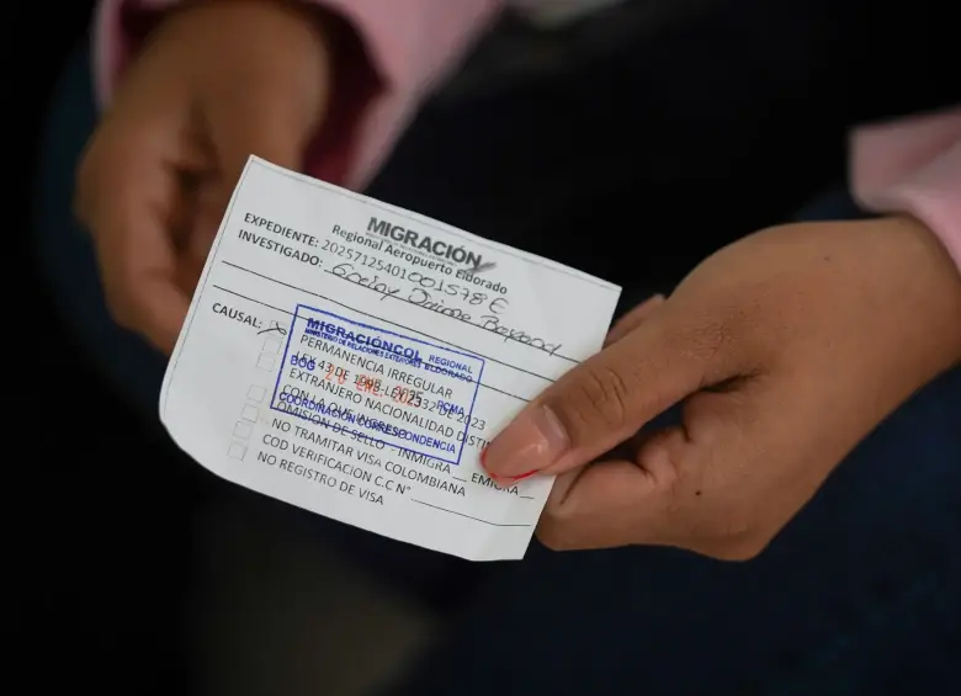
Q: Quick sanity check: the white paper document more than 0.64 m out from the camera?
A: no
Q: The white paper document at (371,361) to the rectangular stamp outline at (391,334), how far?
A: 0.009 m
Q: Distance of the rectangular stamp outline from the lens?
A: 0.385 m
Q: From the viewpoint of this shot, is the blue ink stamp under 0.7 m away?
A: yes
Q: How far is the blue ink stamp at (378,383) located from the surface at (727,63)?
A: 0.264 m
